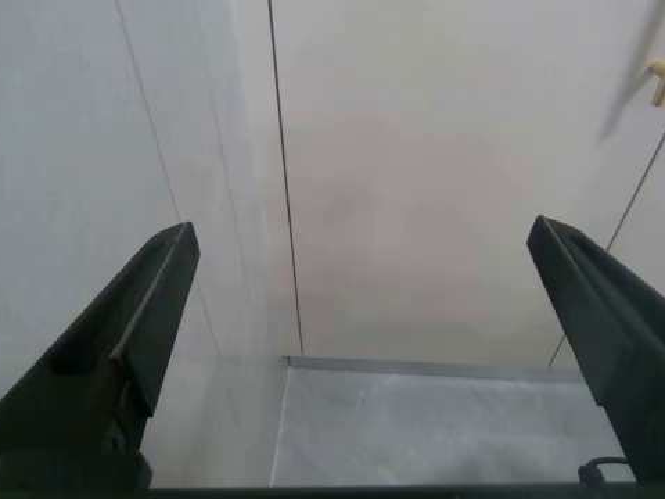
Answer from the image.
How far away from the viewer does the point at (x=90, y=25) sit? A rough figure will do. 24 cm
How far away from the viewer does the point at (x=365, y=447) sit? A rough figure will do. 77 cm
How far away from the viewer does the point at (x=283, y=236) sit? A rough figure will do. 61 cm
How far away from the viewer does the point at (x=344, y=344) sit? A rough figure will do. 77 cm
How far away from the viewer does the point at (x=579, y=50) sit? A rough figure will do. 44 cm
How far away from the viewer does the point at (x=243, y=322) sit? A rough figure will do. 54 cm
